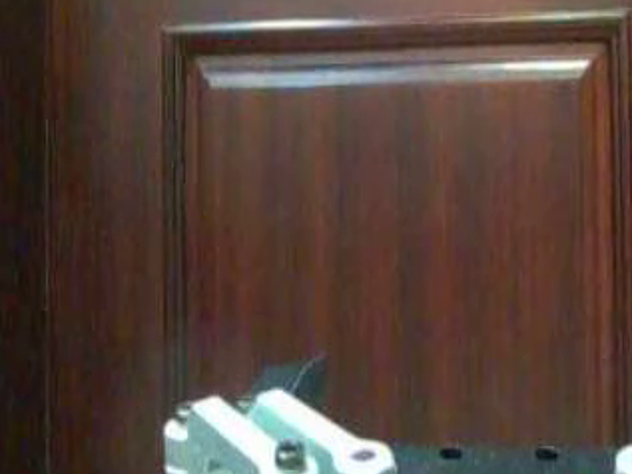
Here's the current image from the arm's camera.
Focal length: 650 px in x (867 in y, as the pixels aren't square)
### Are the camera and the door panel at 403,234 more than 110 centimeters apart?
no

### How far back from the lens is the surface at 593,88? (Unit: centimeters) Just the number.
56.3

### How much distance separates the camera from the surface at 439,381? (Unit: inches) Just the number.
23.9

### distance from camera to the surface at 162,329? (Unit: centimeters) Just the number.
66.1

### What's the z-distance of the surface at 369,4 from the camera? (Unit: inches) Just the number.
23.9

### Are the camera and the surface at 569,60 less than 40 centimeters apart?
no

